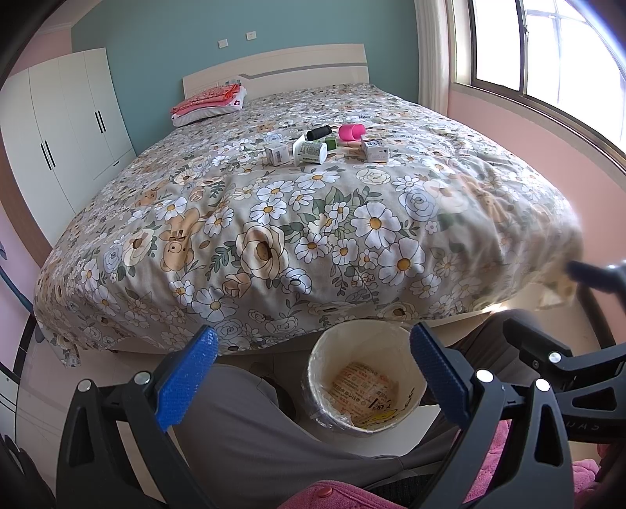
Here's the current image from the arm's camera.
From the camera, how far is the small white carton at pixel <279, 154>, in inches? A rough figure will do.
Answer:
21 in.
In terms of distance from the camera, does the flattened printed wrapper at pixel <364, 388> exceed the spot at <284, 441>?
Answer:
Yes.
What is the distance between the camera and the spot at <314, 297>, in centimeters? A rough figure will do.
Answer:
38 cm.
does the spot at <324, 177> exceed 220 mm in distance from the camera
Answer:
Yes.
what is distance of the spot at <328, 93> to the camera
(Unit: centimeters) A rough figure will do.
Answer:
156 cm.
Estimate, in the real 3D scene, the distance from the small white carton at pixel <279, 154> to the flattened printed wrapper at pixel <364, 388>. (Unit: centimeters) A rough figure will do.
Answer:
70 cm.
